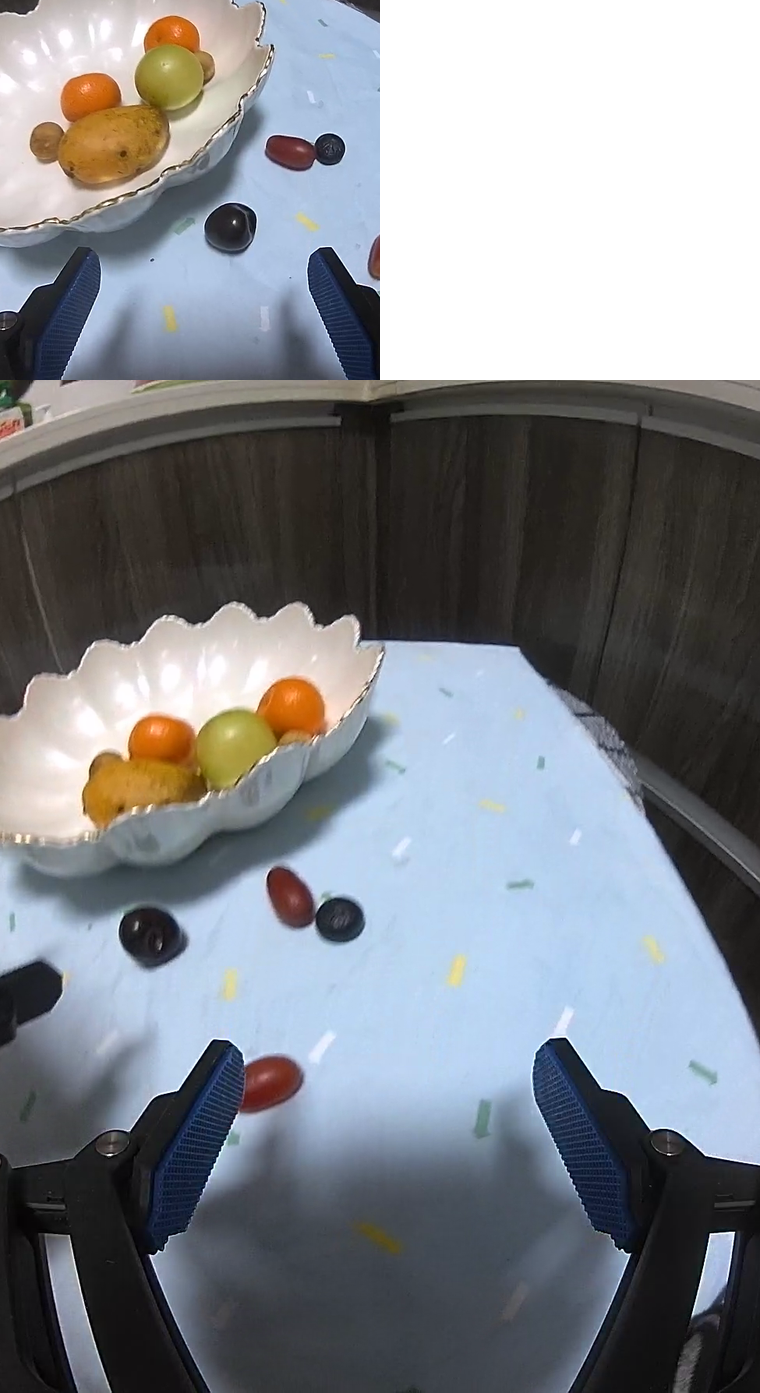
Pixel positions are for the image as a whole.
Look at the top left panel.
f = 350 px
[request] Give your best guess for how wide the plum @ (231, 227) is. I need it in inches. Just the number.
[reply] 1.1
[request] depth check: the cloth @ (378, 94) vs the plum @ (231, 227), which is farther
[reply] cloth
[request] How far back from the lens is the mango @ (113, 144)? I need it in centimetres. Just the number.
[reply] 19.9
